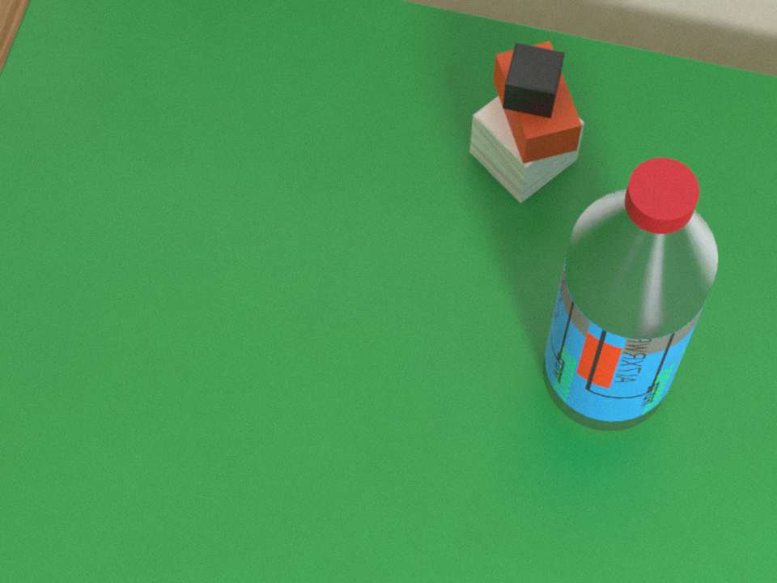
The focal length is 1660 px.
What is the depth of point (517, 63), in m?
0.86
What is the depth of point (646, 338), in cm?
76.3
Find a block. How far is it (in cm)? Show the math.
Position in the image: (532, 80)
Endpoints: (526, 112), (539, 47)
Span in the image = sqrt((539 - 526)**2 + (112 - 47)**2) = 66 px
Real span ~ 3.4 cm
Distance = focal length * real span / span in the image = 1660 * 3.4 / 66 = 85.5 cm
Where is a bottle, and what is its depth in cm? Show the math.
Position in the image: (630, 298)
Endpoints: (564, 266), (696, 320)
Span in the image = sqrt((696 - 564)**2 + (320 - 266)**2) = 143 px
Real span ~ 6.6 cm
Distance = focal length * real span / span in the image = 1660 * 6.6 / 143 = 76.6 cm
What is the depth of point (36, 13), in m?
0.99
